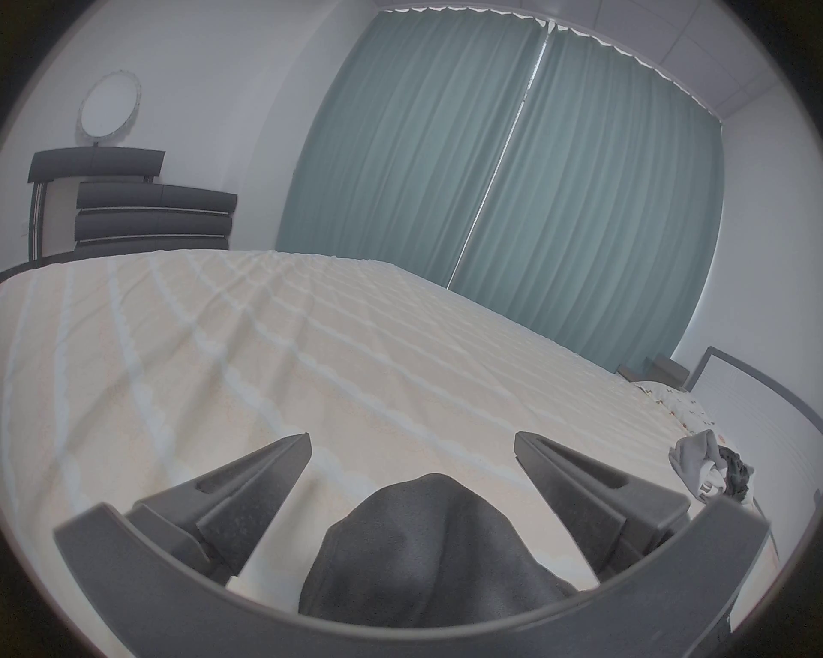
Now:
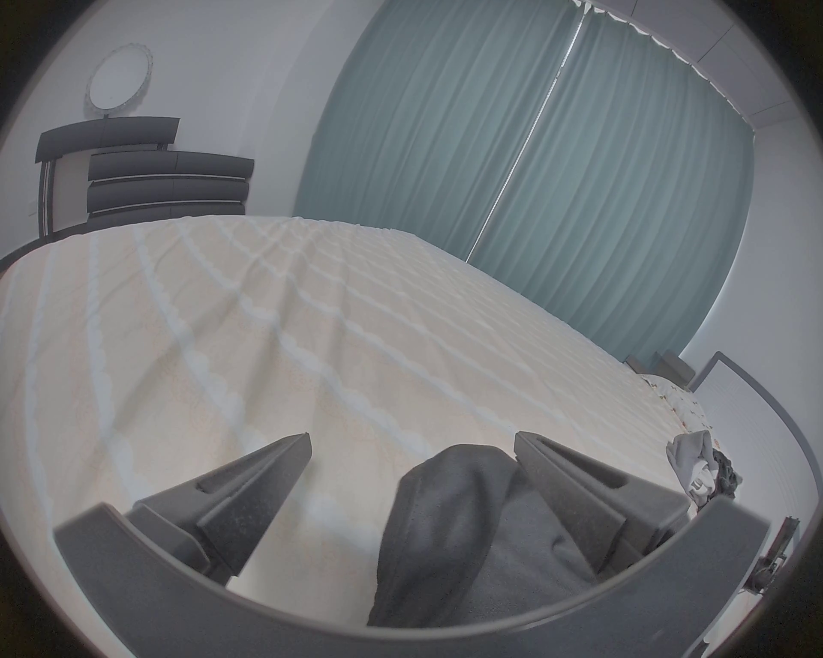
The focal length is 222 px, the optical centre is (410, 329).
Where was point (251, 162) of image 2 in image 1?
[234, 197]
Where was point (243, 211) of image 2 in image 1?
[226, 246]
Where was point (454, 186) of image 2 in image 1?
[430, 214]
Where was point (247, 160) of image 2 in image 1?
[231, 195]
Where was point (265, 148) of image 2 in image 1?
[248, 183]
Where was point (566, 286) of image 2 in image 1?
[548, 303]
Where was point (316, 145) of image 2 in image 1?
[297, 180]
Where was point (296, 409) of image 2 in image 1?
[228, 446]
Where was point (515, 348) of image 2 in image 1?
[493, 370]
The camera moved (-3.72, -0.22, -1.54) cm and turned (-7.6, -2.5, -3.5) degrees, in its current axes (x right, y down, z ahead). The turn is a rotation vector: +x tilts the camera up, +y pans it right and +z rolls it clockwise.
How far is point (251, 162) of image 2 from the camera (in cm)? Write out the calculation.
Same point in image 1: (234, 197)
Lens distortion: too large to triangulate
Depth ≈ 117.5 cm
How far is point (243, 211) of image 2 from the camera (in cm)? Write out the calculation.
Same point in image 1: (226, 246)
Lens distortion: too large to triangulate
Depth ≈ 136.2 cm
